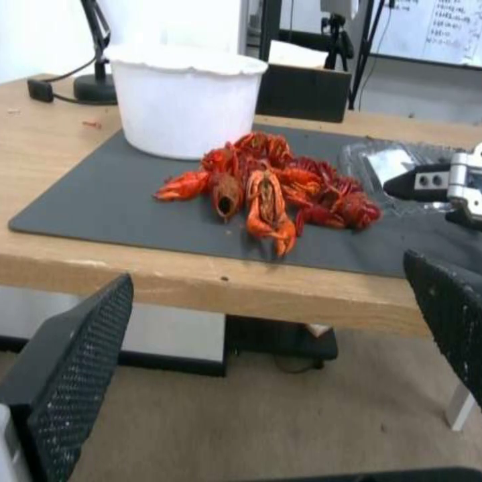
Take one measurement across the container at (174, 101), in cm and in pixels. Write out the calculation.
Real size: about 18.3 cm
Edge pixels: (116, 94), (254, 112)
Apparent size = sqrt((254 - 116)^2 + (112 - 94)^2) = 139 px
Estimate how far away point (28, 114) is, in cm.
54.0
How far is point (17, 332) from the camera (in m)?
1.207
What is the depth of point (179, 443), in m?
1.005
